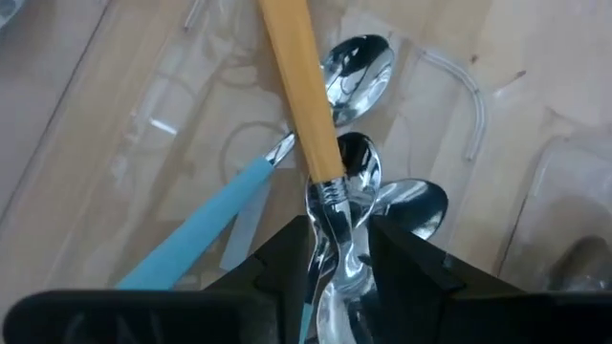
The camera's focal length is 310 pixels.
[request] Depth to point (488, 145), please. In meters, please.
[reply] 0.146
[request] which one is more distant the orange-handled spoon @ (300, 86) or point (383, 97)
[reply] point (383, 97)
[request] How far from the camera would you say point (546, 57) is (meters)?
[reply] 0.156
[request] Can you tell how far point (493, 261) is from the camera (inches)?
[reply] 5.6
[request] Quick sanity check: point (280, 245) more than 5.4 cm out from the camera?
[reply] Yep
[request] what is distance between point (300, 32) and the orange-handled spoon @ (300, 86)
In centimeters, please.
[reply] 2.1
